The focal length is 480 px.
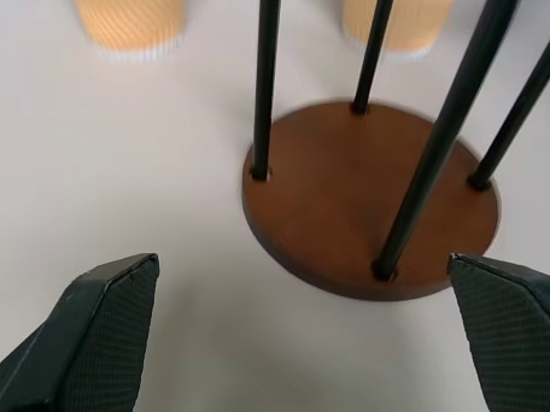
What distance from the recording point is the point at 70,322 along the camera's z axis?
6.7 centimetres

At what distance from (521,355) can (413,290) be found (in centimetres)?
9.0

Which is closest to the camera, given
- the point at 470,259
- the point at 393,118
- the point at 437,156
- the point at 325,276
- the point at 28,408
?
the point at 28,408

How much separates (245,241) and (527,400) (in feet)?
0.411

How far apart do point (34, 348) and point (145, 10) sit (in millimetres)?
218

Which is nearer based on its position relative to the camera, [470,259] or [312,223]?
[470,259]

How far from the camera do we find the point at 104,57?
26.3 cm

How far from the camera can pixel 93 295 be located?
0.073 metres

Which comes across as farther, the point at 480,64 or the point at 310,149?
the point at 310,149

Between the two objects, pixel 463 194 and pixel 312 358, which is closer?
pixel 312 358

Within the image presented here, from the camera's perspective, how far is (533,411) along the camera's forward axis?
74 millimetres

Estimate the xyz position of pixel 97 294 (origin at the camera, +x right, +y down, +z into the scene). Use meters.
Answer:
(-0.028, 0.014, 0.073)

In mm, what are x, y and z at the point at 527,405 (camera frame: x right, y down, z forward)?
(40, 32, 76)

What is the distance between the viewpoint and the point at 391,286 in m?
0.166

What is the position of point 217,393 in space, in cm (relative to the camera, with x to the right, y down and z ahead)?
(-1.7, 5.6, 13.7)

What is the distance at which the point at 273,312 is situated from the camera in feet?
0.547

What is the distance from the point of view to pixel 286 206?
18.9 cm

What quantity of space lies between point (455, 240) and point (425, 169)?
0.209 feet

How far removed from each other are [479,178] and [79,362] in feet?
0.569

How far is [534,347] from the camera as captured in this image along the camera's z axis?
0.074m

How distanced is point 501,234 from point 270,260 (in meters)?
0.095

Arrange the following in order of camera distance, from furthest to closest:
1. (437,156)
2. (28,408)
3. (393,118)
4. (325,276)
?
(393,118) > (325,276) > (437,156) > (28,408)

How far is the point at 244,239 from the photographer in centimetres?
18.9
